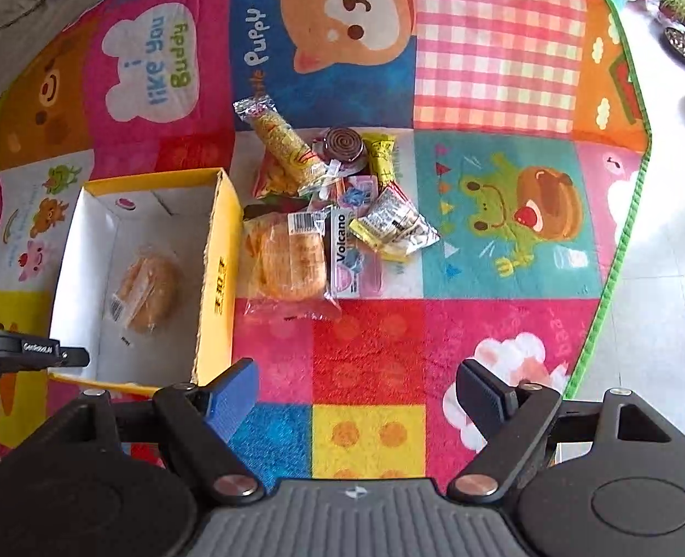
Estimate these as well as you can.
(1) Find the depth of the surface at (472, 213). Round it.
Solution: About 0.39 m.
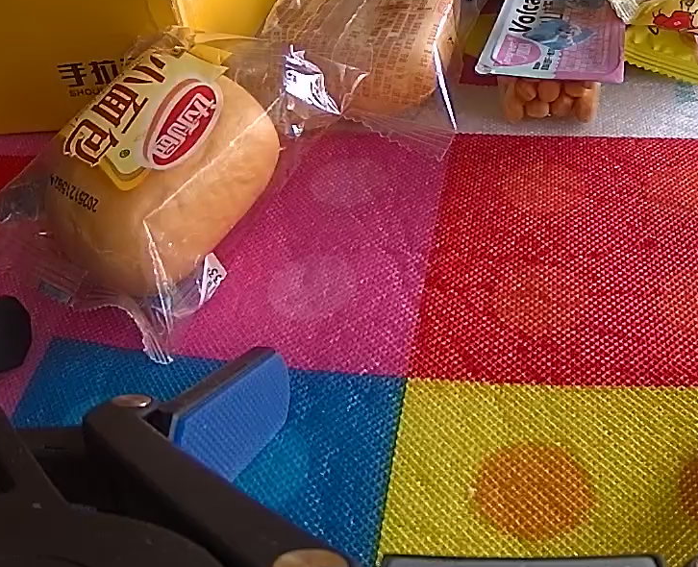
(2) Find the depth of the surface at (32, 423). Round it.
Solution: About 0.16 m.
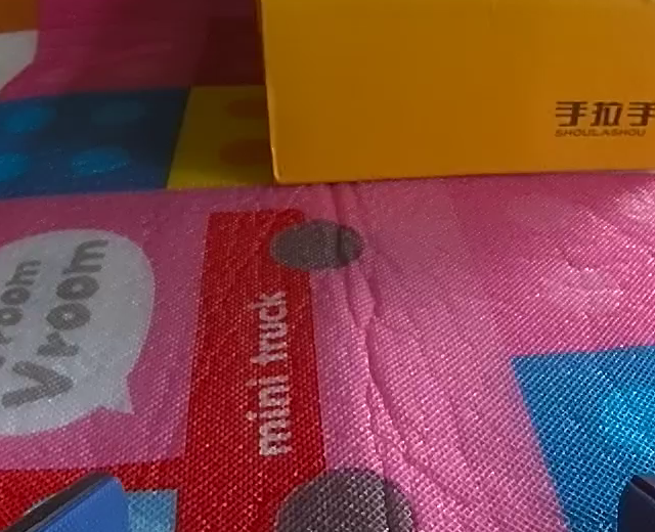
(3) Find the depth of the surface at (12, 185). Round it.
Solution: About 0.28 m.
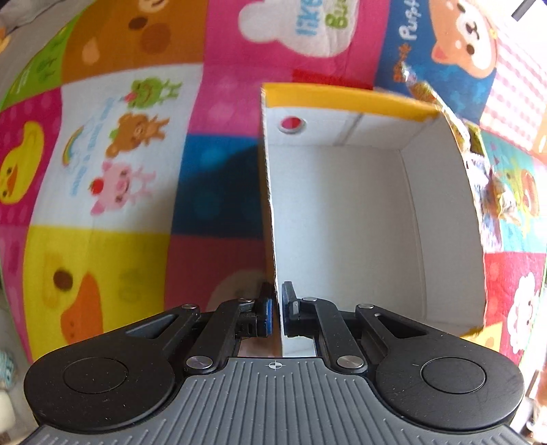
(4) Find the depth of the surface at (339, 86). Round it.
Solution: About 0.25 m.
